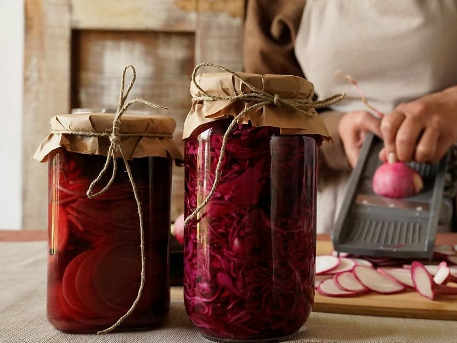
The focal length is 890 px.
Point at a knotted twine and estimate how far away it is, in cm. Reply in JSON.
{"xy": [112, 157], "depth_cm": 69.1}
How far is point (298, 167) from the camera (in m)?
0.70
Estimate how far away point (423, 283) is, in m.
0.84
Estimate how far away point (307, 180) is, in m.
0.71
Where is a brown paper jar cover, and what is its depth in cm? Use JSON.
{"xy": [104, 142], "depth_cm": 69.3}
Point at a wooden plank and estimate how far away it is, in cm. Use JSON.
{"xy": [417, 301], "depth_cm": 80.7}
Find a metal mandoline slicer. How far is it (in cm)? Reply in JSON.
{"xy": [392, 214], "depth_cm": 104.9}
